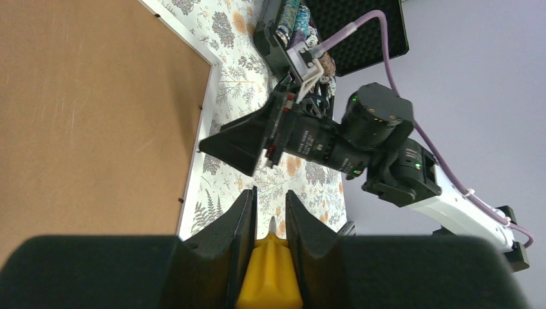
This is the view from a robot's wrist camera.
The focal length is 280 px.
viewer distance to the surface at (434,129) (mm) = 857
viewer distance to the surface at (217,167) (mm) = 422
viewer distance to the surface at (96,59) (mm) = 274
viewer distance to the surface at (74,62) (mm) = 257
